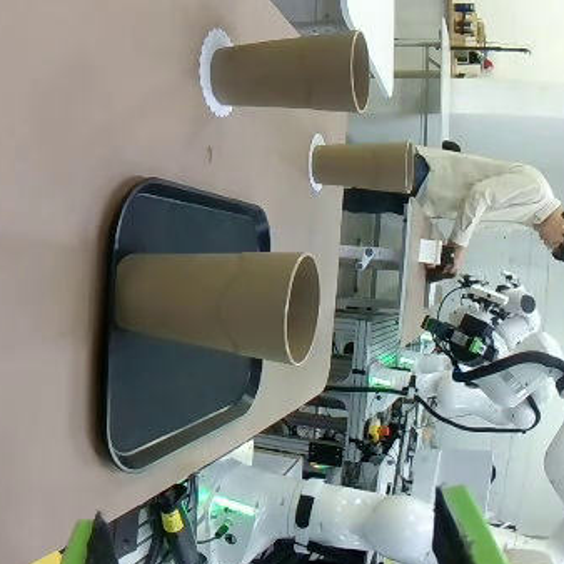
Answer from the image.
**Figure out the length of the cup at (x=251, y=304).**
around 16.7 centimeters

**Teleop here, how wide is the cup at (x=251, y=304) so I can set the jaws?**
around 7.1 centimeters

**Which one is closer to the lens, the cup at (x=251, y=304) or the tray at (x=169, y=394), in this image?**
the cup

